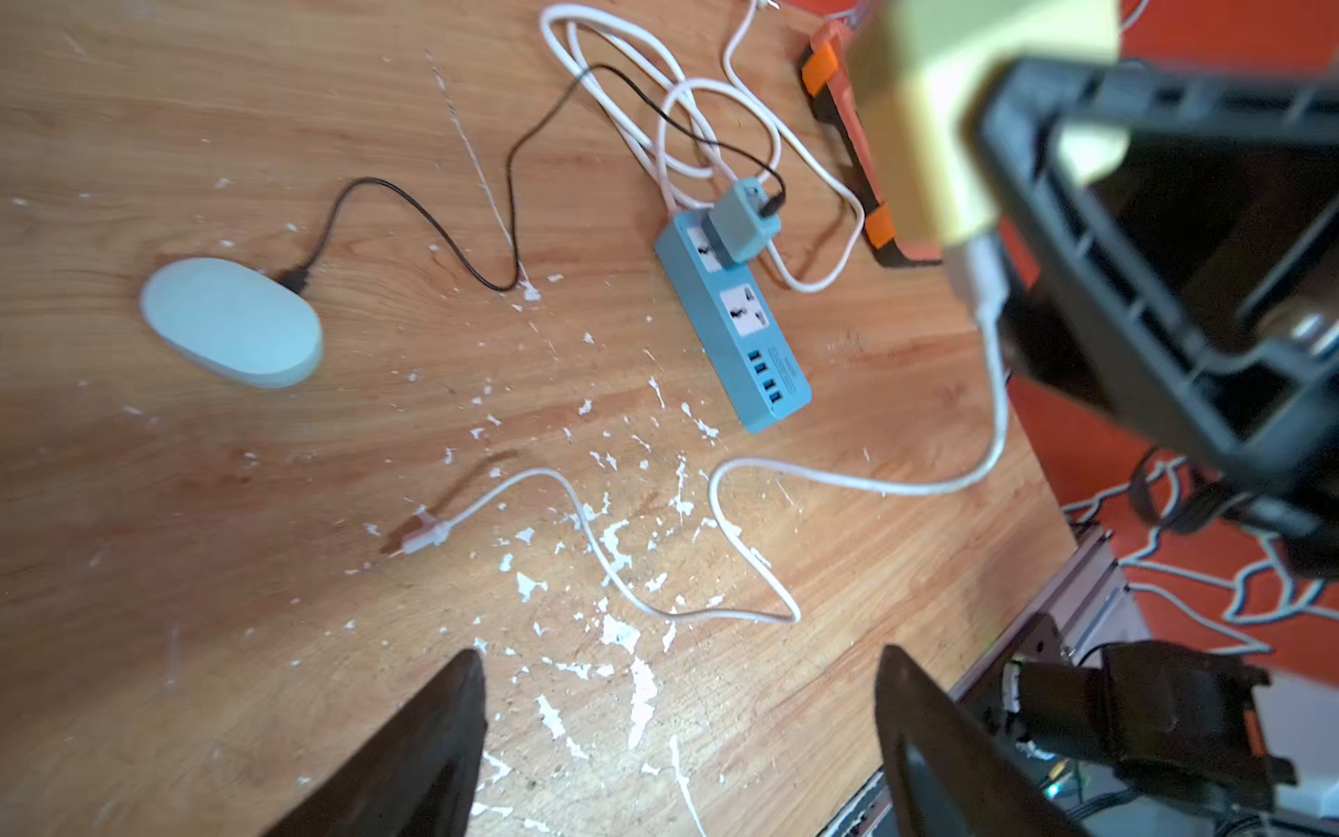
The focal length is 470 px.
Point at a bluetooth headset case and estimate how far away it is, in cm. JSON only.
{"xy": [231, 323], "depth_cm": 19.5}
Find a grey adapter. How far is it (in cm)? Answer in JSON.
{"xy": [743, 220], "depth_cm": 31.2}
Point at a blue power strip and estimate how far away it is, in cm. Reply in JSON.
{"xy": [754, 341], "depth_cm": 33.7}
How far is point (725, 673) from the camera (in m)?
0.280
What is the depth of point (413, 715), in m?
0.075
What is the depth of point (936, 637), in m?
0.376
